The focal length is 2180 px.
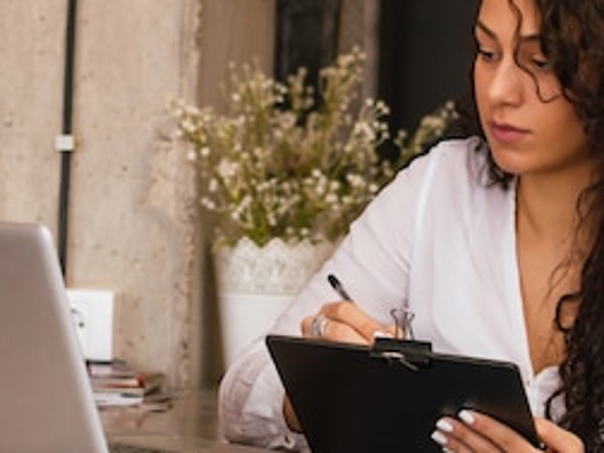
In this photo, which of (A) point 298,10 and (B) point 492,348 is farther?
(A) point 298,10

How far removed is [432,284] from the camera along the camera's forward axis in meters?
2.73

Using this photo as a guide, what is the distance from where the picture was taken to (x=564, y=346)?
262cm

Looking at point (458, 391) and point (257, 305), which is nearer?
point (458, 391)

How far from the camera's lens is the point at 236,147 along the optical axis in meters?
3.42

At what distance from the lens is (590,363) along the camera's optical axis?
254cm

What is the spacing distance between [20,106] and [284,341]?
4.31 feet

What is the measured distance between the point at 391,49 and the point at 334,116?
561 centimetres

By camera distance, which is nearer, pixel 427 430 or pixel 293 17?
pixel 427 430

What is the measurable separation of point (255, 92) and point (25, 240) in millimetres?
1333

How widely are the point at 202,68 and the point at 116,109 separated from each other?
15cm

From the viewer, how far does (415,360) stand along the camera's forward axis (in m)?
2.21

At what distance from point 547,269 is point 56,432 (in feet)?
2.24

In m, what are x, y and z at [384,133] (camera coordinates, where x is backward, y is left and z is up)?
(-3.65, -0.14, 0.16)

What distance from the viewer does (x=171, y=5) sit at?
11.5 feet

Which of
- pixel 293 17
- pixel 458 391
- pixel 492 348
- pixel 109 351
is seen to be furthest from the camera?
pixel 293 17

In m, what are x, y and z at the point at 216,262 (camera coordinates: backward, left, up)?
(-3.56, 0.14, -0.06)

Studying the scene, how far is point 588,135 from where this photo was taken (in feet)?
8.53

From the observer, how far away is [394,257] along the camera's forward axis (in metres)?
2.79

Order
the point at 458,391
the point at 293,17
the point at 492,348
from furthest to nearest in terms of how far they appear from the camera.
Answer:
the point at 293,17
the point at 492,348
the point at 458,391

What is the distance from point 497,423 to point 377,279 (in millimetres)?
574

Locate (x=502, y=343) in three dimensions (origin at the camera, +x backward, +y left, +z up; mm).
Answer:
(-2647, -242, -142)

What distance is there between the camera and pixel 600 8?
2.55m
